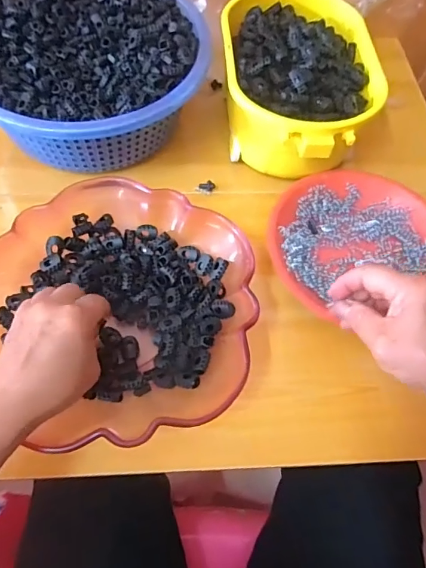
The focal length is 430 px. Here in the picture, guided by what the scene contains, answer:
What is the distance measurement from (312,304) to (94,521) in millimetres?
320

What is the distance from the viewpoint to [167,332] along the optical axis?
1.303ft

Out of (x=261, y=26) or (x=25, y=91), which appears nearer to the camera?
(x=25, y=91)

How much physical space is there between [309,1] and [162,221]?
13.35 inches

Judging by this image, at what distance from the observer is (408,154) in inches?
22.16

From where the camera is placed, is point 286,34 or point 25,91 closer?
point 25,91

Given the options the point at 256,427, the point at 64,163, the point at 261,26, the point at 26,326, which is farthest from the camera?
the point at 261,26

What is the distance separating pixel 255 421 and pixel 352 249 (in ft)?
0.689

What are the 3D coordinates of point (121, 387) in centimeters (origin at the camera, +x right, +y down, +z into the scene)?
(-8.1, 9.0, 38.0)

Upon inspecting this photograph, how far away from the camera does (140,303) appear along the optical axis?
40.5cm

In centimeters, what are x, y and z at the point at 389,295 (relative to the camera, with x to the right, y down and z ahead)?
(12.7, 0.8, 32.1)

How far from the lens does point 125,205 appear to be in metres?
0.436

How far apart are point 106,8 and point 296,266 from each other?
357 millimetres

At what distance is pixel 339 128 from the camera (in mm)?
436

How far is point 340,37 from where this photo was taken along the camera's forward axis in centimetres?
53.0

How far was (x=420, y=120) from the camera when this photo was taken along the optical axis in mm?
592

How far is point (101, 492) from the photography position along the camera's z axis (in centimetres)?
46.7

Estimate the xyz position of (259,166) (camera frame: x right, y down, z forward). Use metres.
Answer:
(0.053, -0.137, 0.508)

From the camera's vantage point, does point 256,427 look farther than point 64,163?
No

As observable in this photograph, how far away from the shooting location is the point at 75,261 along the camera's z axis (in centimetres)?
42.9

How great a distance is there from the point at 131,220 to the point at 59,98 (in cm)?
14.3

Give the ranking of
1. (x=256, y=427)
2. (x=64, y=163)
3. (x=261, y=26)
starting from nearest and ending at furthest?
1. (x=256, y=427)
2. (x=64, y=163)
3. (x=261, y=26)

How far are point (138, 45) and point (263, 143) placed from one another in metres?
0.172
